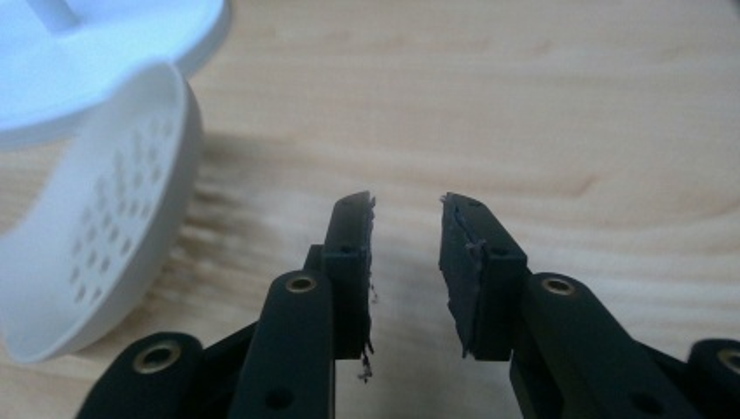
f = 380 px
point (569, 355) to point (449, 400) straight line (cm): 6.8
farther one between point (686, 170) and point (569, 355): point (686, 170)
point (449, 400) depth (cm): 11.2
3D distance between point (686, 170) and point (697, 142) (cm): 1.9
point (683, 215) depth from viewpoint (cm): 14.4
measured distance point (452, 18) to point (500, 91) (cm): 8.0
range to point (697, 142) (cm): 16.5
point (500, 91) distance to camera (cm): 19.6
